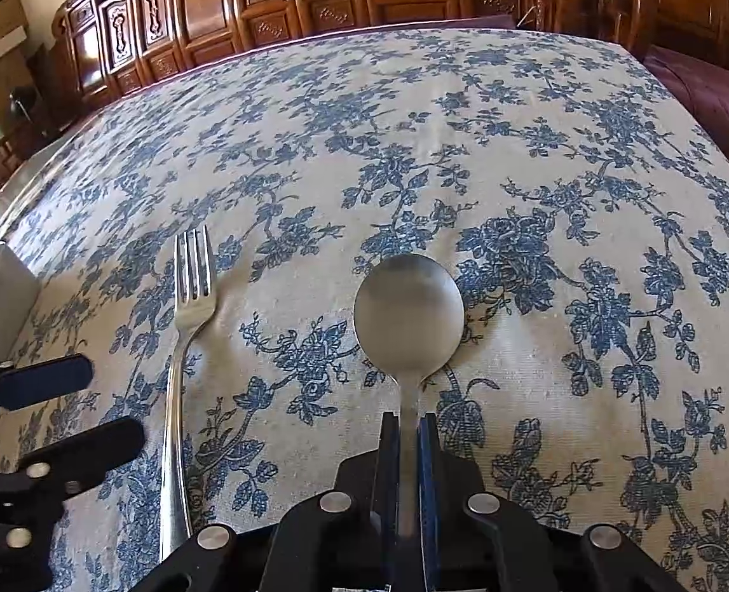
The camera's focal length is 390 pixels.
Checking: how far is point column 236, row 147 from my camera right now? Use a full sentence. The distance between the lens and point column 236, row 147 is 0.293 m.
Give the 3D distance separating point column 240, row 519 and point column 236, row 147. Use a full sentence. The direct distance between point column 240, row 519 and point column 236, row 147 works out to 0.272 m.
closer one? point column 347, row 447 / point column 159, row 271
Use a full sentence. Out of point column 347, row 447 and point column 159, row 271, closest to the camera is point column 347, row 447.
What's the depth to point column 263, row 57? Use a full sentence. Point column 263, row 57 has a depth from the camera of 0.506 m.
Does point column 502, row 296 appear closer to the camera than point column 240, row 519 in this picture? no
